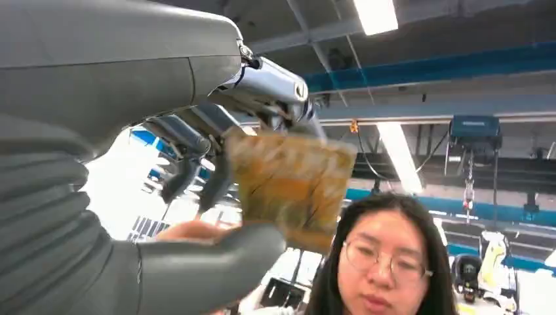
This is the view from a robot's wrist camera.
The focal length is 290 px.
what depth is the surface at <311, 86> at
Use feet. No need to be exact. Approximately 9 ft.
